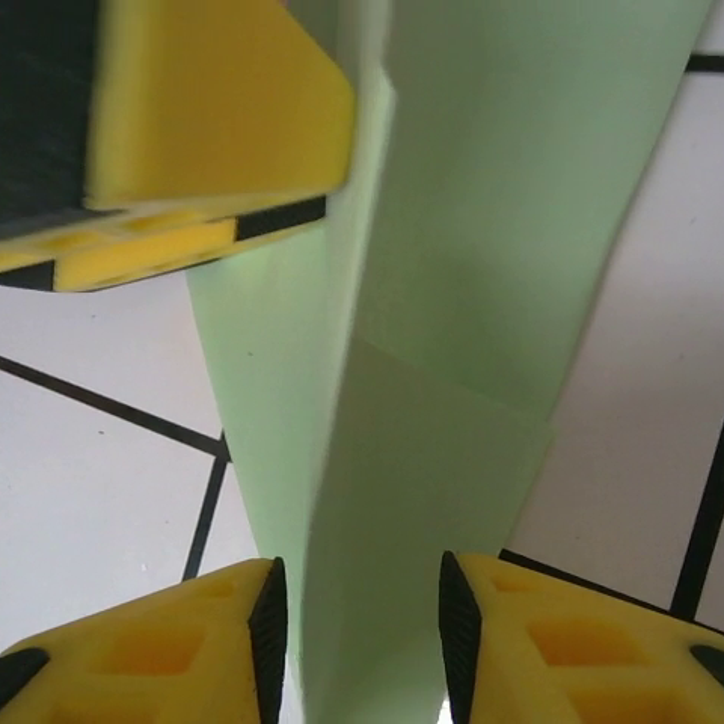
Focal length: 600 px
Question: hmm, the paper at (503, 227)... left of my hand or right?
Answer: I'm going with right.

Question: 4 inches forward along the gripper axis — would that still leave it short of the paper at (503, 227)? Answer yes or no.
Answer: No

